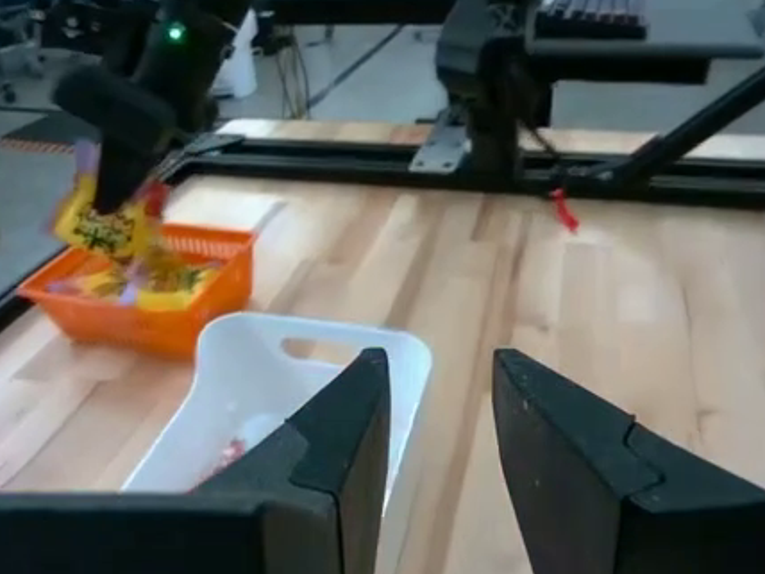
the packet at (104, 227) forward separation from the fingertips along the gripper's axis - 12.3 in
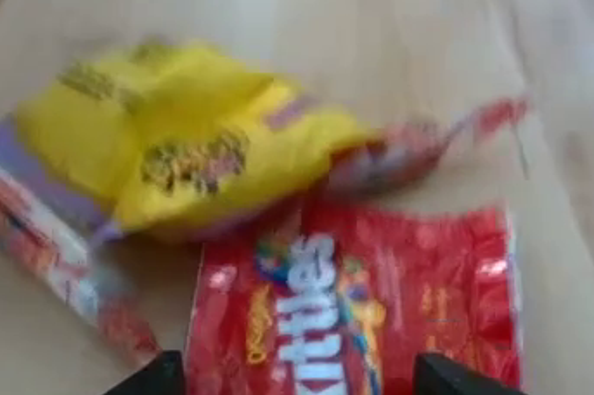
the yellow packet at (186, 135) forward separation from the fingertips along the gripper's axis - 1.1 in
